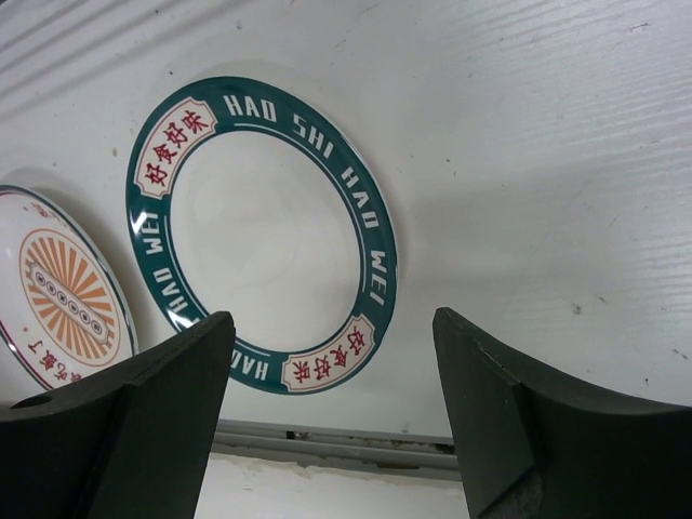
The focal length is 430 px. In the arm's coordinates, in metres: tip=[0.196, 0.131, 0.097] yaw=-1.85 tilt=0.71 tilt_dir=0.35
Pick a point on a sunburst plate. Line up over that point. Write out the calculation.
Sunburst plate: at (60, 292)
Spot straight below the gripper: (396, 265)
Gap right in the picture: about -0.299 m
Gap up in the picture: about -0.067 m
Picture right, in the arm's axes = (cos(yaw), sin(yaw)) = (cos(-1.85), sin(-1.85)) = (-0.276, -0.961)
Picture up, in the arm's axes = (-sin(yaw), cos(yaw)) = (0.961, -0.276)
Move = gap right * picture right + gap up * picture up = -0.299 * (-0.276, -0.961) + (-0.067) * (0.961, -0.276) = (0.018, 0.306) m
Target = tip + move = (0.196, 0.131) + (0.018, 0.306) = (0.214, 0.437) m
Distance to move = sqrt(0.018^2 + 0.306^2) = 0.307 m
Lined up already (within 0.02 m)? 0.307 >= 0.02, so no
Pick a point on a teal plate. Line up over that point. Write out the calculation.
Teal plate: at (265, 233)
Spot straight below the gripper: (396, 265)
Gap right in the picture: about -0.083 m
Gap up in the picture: about 0.005 m
Picture right, in the arm's axes = (cos(yaw), sin(yaw)) = (cos(-1.85), sin(-1.85)) = (-0.276, -0.961)
Picture up, in the arm's axes = (-sin(yaw), cos(yaw)) = (0.961, -0.276)
Move = gap right * picture right + gap up * picture up = -0.083 * (-0.276, -0.961) + 0.005 * (0.961, -0.276) = (0.028, 0.078) m
Target = tip + move = (0.196, 0.131) + (0.028, 0.078) = (0.224, 0.209) m
Distance to move = sqrt(0.028^2 + 0.078^2) = 0.083 m
Lined up already (within 0.02 m)? 0.083 >= 0.02, so no
